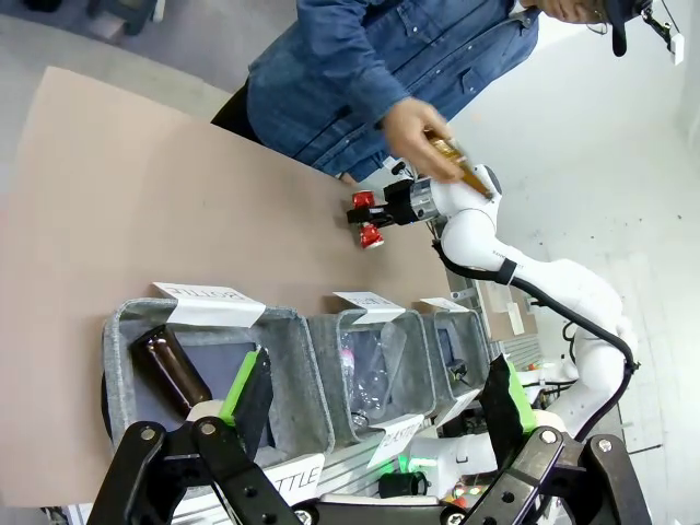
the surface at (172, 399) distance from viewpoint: 18.0in
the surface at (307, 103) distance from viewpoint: 29.6in
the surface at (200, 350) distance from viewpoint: 20.6in
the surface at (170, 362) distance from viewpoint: 17.7in
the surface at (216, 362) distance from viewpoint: 21.1in
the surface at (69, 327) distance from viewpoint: 16.0in
